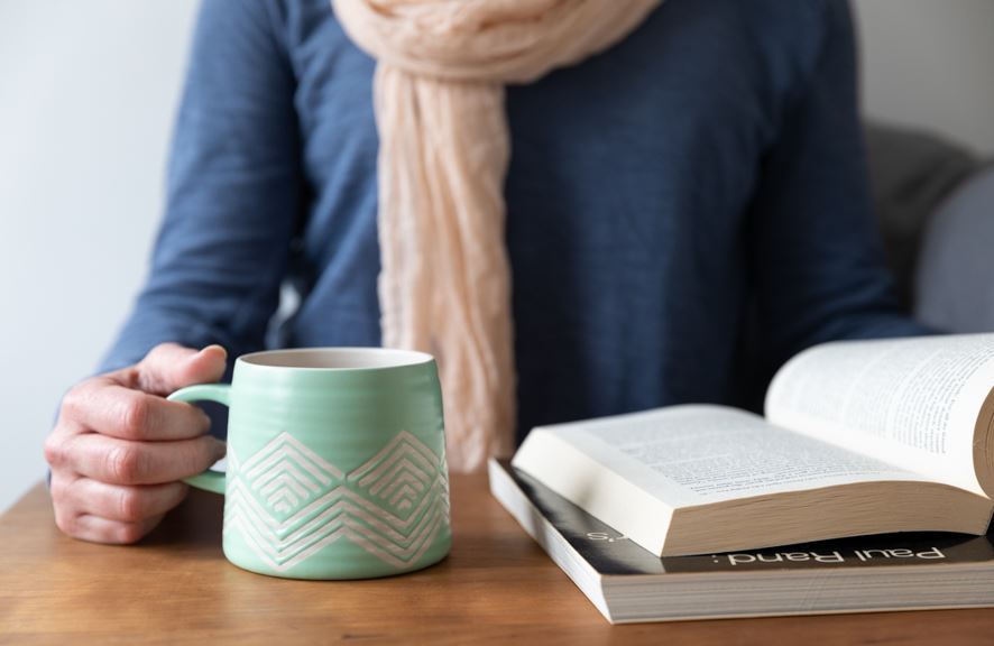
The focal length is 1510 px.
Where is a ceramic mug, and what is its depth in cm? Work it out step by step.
Pixel: (331, 462)
Opposite edges: (192, 386), (450, 536)
Span in the image = sqrt((450 - 192)**2 + (536 - 386)**2) = 298 px
True span ~ 12.0 cm
Depth = focal length * true span / span in the image = 1510 * 12.0 / 298 = 60.8 cm
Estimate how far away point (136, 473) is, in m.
0.654
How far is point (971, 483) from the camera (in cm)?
62.8
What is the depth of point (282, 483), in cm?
60.0
